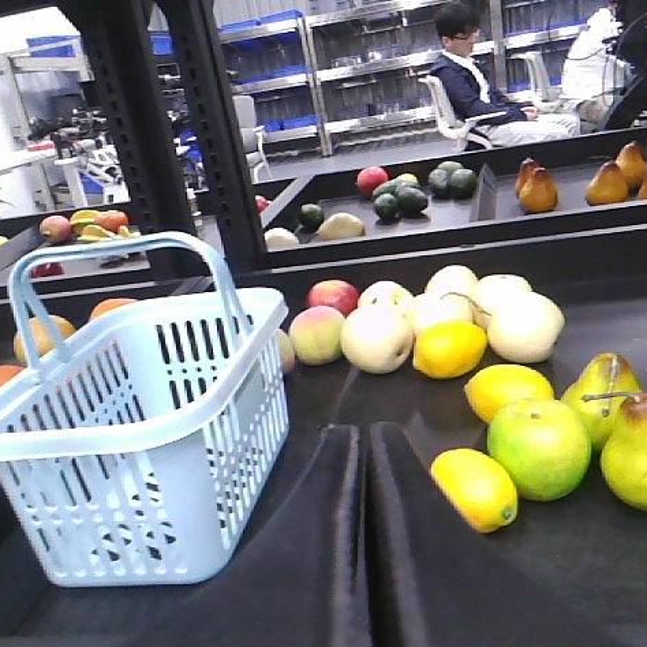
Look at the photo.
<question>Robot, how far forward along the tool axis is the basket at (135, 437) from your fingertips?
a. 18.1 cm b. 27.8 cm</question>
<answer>b</answer>
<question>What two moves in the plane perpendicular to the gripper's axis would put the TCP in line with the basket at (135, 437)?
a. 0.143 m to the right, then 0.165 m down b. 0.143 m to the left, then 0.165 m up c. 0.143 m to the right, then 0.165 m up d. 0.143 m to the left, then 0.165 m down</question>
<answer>d</answer>
